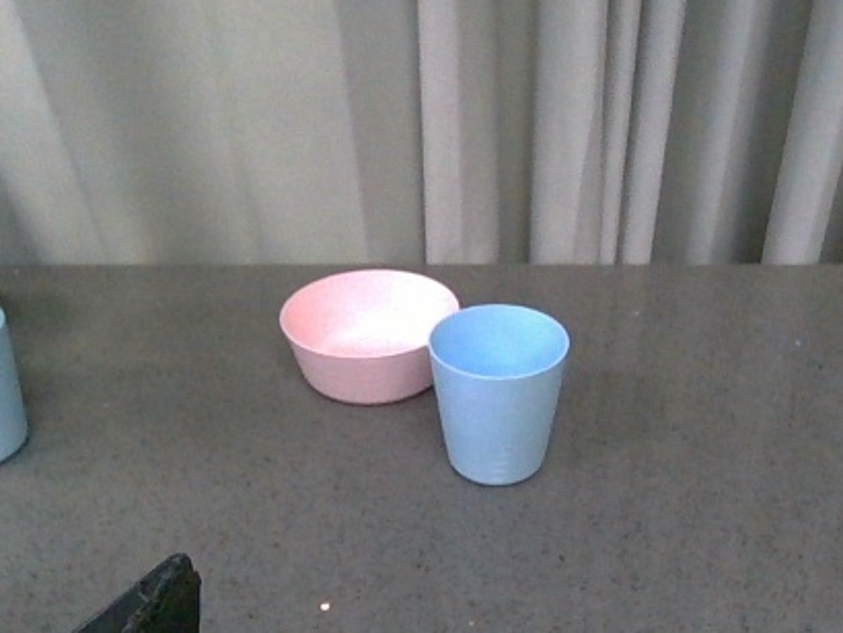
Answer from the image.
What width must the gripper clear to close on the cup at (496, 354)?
~6.5 centimeters
